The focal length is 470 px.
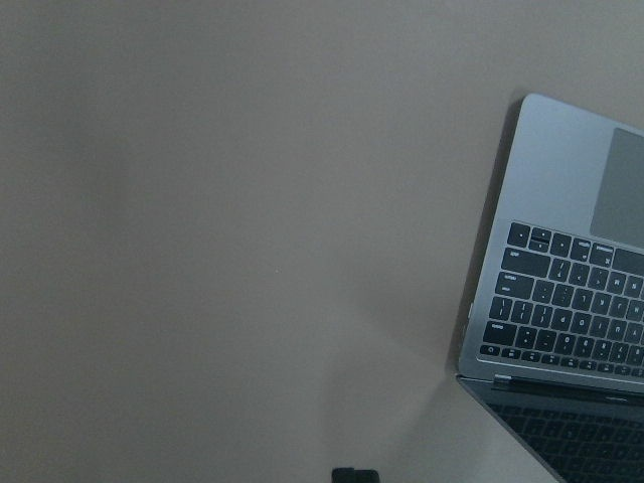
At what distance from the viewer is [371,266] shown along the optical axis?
32.2cm

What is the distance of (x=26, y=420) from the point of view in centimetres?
27.5

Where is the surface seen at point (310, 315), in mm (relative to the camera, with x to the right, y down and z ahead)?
(-8, 48, 315)

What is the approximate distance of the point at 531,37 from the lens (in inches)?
13.18

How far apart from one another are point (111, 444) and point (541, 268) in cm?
32.0

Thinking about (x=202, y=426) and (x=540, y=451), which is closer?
(x=540, y=451)

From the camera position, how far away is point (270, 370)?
31.2 centimetres

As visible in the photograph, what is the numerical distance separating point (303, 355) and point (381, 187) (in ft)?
0.412

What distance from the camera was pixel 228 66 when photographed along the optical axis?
28.3 centimetres

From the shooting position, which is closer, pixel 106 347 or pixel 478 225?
pixel 106 347

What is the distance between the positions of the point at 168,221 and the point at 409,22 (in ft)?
0.664

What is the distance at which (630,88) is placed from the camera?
0.363 metres

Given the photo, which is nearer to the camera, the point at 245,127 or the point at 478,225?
the point at 245,127

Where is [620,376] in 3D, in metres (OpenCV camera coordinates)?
(0.247, 0.110, 0.386)

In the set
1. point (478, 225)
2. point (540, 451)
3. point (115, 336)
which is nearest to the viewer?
point (540, 451)

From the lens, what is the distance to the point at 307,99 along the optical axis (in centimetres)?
29.7

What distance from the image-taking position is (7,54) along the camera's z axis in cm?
25.2

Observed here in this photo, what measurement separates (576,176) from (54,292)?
0.363 m

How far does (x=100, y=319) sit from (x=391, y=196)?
20.1cm

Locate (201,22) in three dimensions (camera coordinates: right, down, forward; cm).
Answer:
(-7.1, -13.1, 27.6)

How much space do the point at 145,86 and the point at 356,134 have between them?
5.20 inches

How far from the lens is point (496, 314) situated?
344 mm

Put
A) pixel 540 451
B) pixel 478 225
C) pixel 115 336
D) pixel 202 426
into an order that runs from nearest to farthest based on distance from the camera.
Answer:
pixel 540 451
pixel 115 336
pixel 202 426
pixel 478 225
